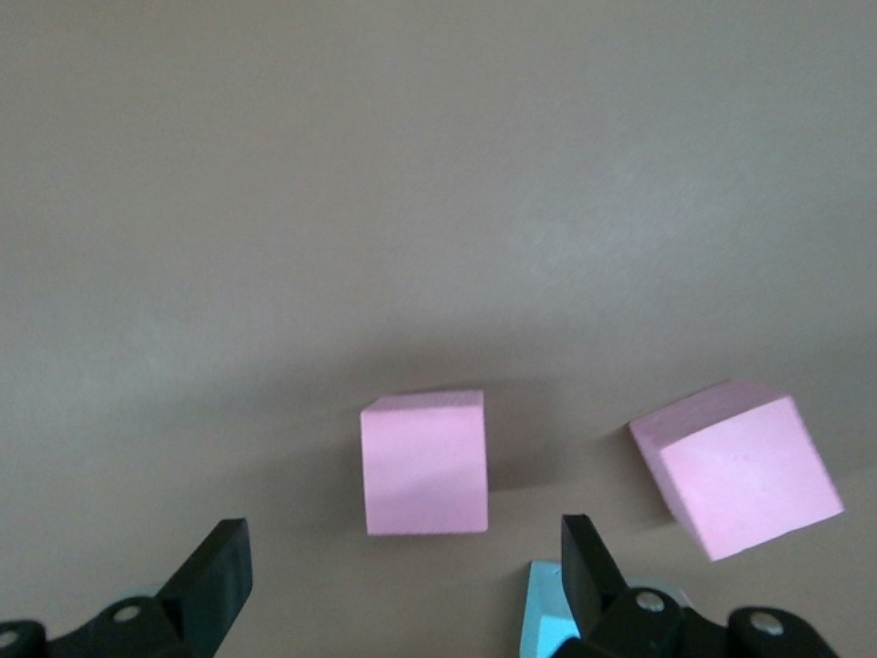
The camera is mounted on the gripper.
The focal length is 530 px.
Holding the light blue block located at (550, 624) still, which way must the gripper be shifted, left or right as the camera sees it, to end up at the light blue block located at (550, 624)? right
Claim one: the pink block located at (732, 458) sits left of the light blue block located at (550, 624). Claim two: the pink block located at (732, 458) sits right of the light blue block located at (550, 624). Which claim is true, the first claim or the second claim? the second claim
